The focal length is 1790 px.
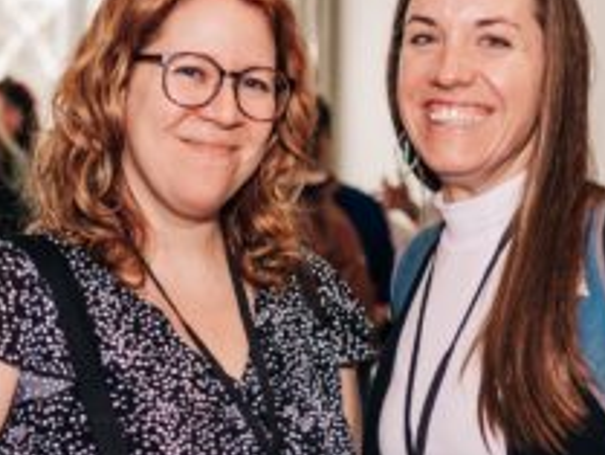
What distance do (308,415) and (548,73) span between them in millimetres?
431

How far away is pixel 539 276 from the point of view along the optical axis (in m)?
1.78

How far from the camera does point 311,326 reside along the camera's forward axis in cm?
195

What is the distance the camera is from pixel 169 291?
5.95 feet

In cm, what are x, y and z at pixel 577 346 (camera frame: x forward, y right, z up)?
(175, 27, -12)

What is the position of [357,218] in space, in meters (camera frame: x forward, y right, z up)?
(5.53, 0.17, 0.03)

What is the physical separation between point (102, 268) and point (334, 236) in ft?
10.5

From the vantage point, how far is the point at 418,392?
1.90 meters

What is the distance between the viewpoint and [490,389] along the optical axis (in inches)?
69.8

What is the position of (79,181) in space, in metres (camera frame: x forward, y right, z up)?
(1.78, -0.22, 0.05)

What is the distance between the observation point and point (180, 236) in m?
1.86

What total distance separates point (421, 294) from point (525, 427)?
0.93ft

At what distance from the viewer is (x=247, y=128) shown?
1.82m

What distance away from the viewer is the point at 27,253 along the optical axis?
5.65 ft

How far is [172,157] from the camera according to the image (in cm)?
179

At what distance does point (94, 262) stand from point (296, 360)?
0.26 metres

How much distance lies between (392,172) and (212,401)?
22.3ft

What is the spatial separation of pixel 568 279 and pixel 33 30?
7.21 metres
